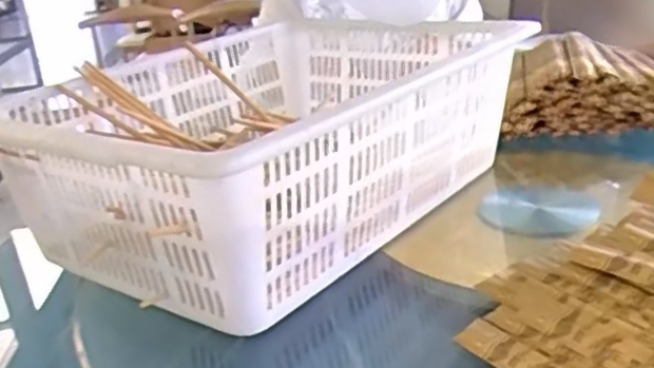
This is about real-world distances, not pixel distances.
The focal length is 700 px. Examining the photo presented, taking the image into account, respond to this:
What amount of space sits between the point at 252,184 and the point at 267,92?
0.445 meters

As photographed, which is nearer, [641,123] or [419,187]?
[419,187]

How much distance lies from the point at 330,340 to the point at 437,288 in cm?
16.5

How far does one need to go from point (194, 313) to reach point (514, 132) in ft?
1.590

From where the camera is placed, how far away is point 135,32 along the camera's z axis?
8.631ft

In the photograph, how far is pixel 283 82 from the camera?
911mm

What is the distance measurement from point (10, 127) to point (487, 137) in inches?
19.04

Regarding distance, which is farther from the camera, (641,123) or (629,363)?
(641,123)

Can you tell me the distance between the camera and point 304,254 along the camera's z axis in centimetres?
55.9

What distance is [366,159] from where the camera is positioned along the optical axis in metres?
0.582

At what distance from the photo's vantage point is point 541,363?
470 millimetres

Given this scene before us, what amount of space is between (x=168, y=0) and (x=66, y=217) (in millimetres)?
1724

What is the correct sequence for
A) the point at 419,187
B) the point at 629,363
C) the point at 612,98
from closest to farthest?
the point at 629,363
the point at 419,187
the point at 612,98

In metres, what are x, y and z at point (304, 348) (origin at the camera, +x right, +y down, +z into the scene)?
(-0.019, 0.139, 0.581)

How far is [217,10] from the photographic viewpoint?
93.03 inches

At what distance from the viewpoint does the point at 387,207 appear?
2.087 ft

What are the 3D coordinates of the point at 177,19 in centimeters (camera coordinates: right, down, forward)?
(-45.7, -50.2, 214.0)

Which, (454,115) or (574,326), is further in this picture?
(454,115)

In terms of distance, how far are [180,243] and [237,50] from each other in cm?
38.7

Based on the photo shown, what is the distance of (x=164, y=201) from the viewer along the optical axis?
50.2 cm

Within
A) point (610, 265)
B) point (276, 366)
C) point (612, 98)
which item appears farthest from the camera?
point (612, 98)

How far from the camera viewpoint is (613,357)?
44.7 centimetres

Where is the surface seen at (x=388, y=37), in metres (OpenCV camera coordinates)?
(0.078, -0.185, 0.893)
